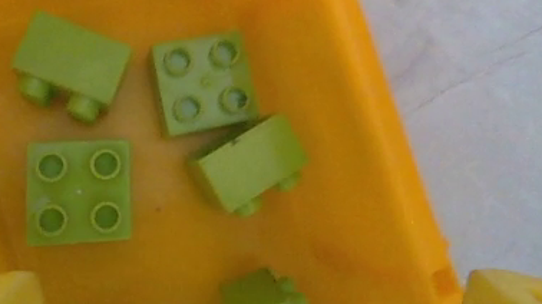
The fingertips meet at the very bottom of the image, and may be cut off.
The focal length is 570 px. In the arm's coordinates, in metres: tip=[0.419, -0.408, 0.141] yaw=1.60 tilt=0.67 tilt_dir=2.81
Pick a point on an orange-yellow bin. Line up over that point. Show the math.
Orange-yellow bin: at (354, 78)
Going straight down, the gripper lands at: (164, 239)
Error right in the image: about 0.038 m
Error up in the image: about 0.045 m
Image right, in the arm's axes = (cos(yaw), sin(yaw)) = (cos(1.60), sin(1.60)) = (-0.029, 1.000)
Image up, in the arm's axes = (-sin(yaw), cos(yaw)) = (-1.000, -0.029)
Move = error right * image right + error up * image up = 0.038 * (-0.029, 1.000) + 0.045 * (-1.000, -0.029) = (-0.046, 0.037) m
Target = tip + move = (0.419, -0.408) + (-0.046, 0.037) = (0.373, -0.371) m
Distance to move = sqrt((-0.046)^2 + 0.037^2) = 0.059 m
Lined up already (within 0.02 m)? 0.059 >= 0.02, so no
